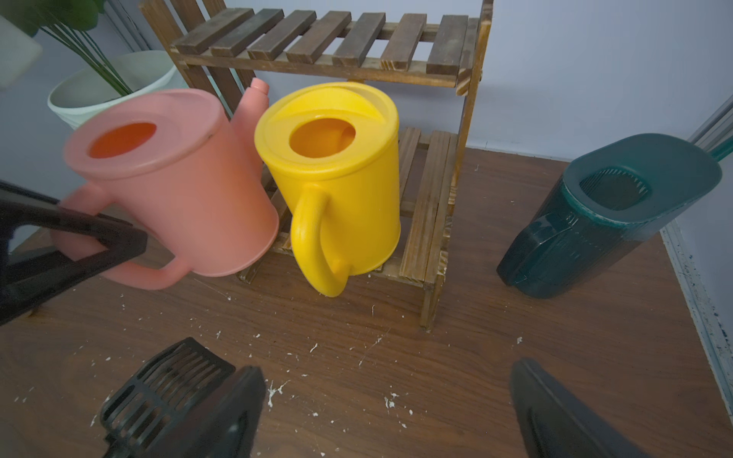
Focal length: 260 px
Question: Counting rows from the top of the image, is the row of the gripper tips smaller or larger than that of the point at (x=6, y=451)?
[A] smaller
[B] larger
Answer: A

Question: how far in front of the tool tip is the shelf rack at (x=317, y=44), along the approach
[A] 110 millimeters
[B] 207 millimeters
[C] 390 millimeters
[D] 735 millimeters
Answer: B

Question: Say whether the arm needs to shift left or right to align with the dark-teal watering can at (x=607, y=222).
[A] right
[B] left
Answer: A

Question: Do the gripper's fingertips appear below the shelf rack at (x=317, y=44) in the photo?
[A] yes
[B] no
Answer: A

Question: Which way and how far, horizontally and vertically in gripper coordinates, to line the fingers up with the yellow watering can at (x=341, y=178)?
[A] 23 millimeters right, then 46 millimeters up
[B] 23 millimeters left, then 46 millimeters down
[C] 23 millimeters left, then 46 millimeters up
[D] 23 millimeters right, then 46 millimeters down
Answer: C

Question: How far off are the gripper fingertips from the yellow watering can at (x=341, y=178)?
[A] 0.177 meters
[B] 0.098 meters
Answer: B

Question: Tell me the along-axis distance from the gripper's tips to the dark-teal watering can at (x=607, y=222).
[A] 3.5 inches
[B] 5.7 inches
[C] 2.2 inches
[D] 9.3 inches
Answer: B

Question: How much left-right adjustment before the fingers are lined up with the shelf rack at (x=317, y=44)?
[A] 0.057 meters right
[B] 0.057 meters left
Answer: B

